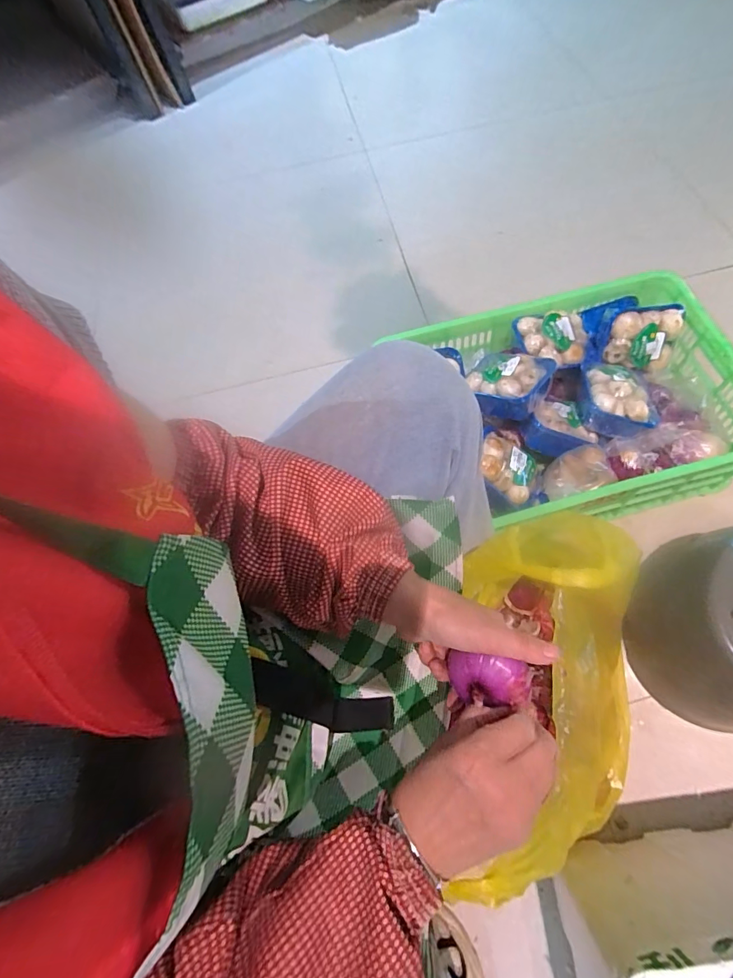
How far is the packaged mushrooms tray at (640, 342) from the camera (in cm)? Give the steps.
Edge pixels: (597, 334), (681, 334)
Actual size ~ 15.1 cm
Apparent size = 681 - 597 = 84 px
Focal length ~ 420 px
Distance from the camera = focal length * actual size / apparent size = 420 * 15.1 / 84 = 75.5 cm
